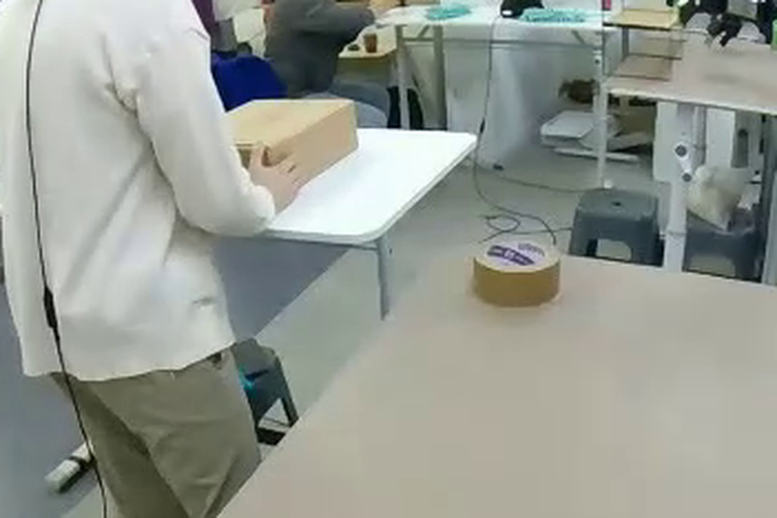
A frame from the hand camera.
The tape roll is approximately 0.106m in width.
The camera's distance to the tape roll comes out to 0.941m.
